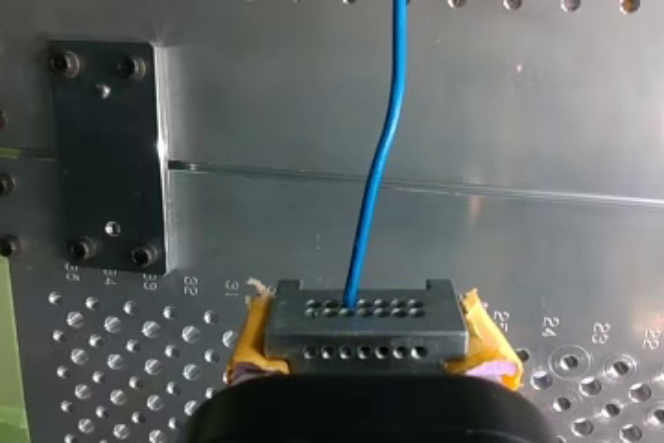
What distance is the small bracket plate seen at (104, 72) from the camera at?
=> around 231 mm
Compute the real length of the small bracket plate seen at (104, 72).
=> around 98 mm
